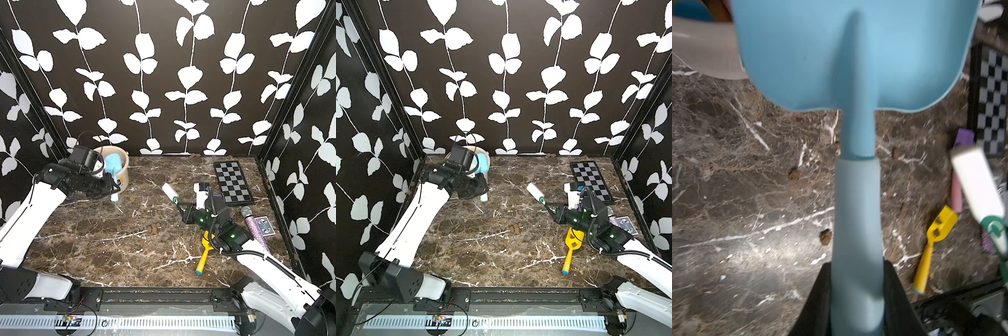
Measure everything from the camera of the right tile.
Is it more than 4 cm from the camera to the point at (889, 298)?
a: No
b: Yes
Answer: b: Yes
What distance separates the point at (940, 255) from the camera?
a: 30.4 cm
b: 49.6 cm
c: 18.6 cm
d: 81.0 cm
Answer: b: 49.6 cm
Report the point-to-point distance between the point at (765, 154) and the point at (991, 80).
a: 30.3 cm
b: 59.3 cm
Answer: b: 59.3 cm
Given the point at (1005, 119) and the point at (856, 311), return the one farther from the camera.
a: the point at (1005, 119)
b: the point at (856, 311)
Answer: a: the point at (1005, 119)
